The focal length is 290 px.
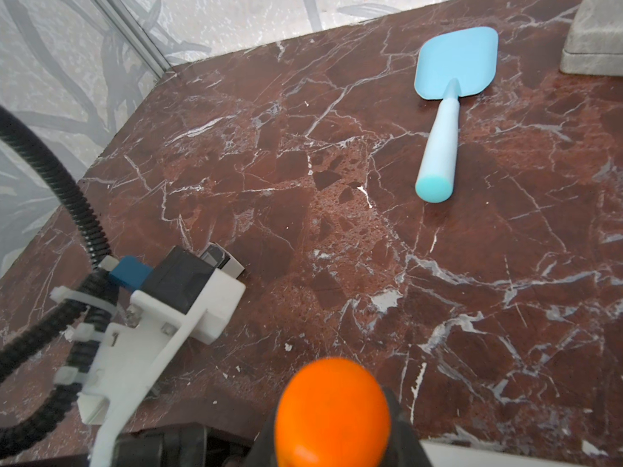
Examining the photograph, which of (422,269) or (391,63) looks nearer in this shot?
(422,269)

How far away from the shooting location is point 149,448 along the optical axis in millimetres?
97

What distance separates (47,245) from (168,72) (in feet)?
1.22

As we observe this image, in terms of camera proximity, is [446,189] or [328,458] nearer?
[328,458]

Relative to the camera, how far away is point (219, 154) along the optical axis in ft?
1.24

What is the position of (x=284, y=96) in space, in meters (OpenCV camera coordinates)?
(-0.034, -0.170, 0.387)

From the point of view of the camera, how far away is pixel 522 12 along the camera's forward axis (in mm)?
284

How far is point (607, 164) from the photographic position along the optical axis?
0.590 ft

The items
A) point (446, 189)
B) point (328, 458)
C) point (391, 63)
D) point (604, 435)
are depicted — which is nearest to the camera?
point (328, 458)

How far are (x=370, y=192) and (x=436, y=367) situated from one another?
139mm

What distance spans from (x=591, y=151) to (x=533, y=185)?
4.5 cm

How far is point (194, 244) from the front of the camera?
0.31 meters

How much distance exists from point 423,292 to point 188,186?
0.999 ft

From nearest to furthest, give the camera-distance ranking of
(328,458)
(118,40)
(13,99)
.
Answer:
(328,458) → (13,99) → (118,40)

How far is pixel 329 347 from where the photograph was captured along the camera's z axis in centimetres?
19.8

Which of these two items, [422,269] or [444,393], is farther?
[422,269]

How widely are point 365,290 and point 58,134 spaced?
0.63 m

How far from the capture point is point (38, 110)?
1.725ft

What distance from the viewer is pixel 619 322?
0.14 m

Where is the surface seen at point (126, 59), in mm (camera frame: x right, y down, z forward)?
(-376, -335, 626)

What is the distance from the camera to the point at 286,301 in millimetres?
230

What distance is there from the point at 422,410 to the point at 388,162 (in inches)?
7.25

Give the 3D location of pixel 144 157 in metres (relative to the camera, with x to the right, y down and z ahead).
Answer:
(-0.250, -0.107, 0.457)
